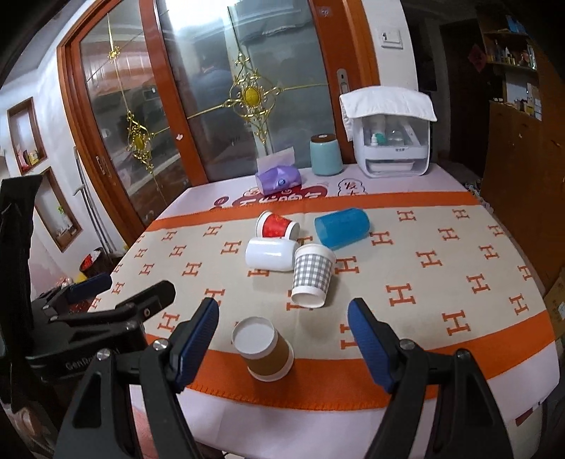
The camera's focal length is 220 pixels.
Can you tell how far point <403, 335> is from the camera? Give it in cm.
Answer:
About 26.5 centimeters
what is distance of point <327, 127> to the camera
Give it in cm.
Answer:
About 75.8 centimeters
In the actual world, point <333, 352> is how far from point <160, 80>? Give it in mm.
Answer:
About 1099 millimeters
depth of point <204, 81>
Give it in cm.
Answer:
About 65.6 centimeters
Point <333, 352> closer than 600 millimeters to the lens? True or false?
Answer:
True
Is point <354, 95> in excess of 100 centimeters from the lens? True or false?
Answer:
False
